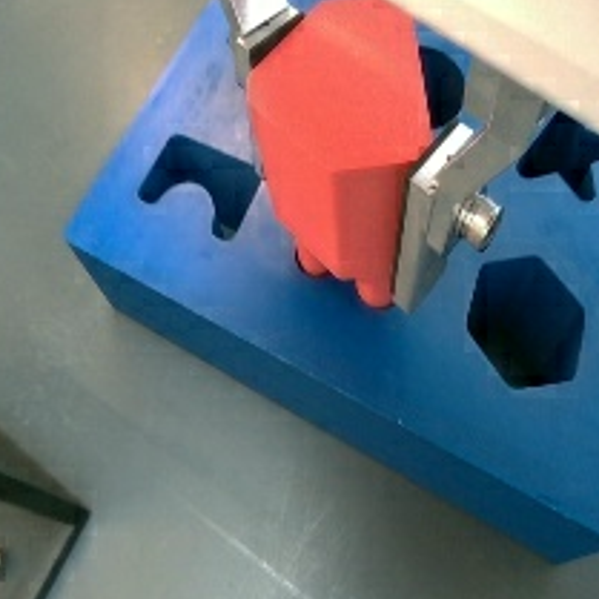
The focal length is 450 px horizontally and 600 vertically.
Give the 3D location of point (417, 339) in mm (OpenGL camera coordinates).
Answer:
(43, -11, -162)

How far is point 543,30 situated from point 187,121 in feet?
0.590

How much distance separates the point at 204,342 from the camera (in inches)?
7.92

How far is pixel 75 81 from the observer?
31.2cm

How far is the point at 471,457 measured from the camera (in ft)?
0.482

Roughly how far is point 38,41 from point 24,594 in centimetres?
28.3

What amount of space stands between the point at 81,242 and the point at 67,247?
0.242 ft

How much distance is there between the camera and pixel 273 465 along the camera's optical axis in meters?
0.203

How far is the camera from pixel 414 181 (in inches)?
4.18

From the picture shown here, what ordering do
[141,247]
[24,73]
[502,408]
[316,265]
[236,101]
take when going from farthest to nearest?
[24,73] → [236,101] → [141,247] → [316,265] → [502,408]

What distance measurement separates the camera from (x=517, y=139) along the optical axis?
94 millimetres

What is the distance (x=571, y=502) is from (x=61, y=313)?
0.799 feet

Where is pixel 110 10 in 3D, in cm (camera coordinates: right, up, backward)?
(-14.0, 16.1, -33.7)

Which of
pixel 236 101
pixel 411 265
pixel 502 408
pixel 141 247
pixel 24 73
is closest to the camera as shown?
pixel 411 265

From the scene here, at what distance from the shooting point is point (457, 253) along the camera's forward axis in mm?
173

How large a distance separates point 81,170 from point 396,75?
0.226m

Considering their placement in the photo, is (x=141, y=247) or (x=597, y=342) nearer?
(x=597, y=342)

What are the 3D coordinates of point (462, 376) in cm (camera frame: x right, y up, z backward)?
(5.8, -2.1, -15.6)

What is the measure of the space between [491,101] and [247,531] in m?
0.159

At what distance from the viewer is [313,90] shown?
4.86 inches

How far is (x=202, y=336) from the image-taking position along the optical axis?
0.642 feet

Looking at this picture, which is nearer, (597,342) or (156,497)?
(597,342)
